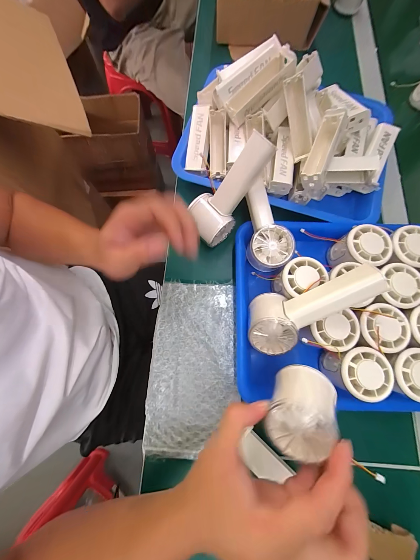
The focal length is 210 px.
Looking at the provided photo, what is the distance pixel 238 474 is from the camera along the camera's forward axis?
0.540ft

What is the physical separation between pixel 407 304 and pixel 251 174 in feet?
0.817

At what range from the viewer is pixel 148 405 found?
278 mm

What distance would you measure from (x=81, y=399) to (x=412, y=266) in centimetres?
52.1

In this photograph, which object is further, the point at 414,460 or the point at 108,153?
the point at 108,153

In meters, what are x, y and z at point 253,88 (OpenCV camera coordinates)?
(0.062, -0.271, 0.305)

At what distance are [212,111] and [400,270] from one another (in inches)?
13.78

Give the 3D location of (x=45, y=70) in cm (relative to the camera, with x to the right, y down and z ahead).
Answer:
(-35.8, -45.8, 46.9)

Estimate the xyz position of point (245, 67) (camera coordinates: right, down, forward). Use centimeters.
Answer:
(5.1, -30.3, 30.6)

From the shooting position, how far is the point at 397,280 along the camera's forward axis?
26.7cm

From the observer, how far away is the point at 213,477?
0.562 ft

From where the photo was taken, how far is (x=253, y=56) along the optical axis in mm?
311

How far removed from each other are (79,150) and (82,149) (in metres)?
0.016

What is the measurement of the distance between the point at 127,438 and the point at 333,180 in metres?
0.612

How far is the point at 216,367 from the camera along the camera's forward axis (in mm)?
296

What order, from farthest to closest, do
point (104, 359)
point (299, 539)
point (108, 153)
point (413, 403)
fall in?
point (108, 153)
point (104, 359)
point (413, 403)
point (299, 539)

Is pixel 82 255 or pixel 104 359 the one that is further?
pixel 104 359

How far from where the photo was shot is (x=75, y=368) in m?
0.303

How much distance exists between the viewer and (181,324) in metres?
0.310

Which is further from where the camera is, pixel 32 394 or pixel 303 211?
pixel 303 211

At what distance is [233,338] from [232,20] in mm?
585

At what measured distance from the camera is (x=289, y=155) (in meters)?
0.325

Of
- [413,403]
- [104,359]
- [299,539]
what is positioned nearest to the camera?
[299,539]
